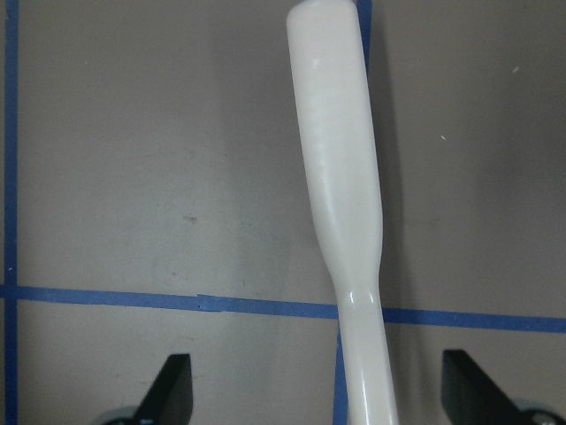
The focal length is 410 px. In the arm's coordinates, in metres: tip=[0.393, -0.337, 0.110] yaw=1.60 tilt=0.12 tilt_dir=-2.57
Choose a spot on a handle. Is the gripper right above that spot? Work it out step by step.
Handle: pixel (340, 177)
Going straight down, the gripper lands at: (315, 299)
Offset right in the picture ~ 0.015 m
Offset up in the picture ~ 0.077 m
Picture right, in the arm's axes = (cos(yaw), sin(yaw)) = (cos(1.60), sin(1.60)) = (-0.029, 1.000)
Picture up, in the arm's axes = (-sin(yaw), cos(yaw)) = (-1.000, -0.029)
Move = offset right * picture right + offset up * picture up = 0.015 * (-0.029, 1.000) + 0.077 * (-1.000, -0.029) = (-0.077, 0.013) m
Target = tip + move = (0.393, -0.337) + (-0.077, 0.013) = (0.316, -0.324) m
Length of the move = sqrt((-0.077)**2 + 0.013**2) = 0.078 m
Lined up (within 0.02 m)? 0.078 >= 0.02, so no
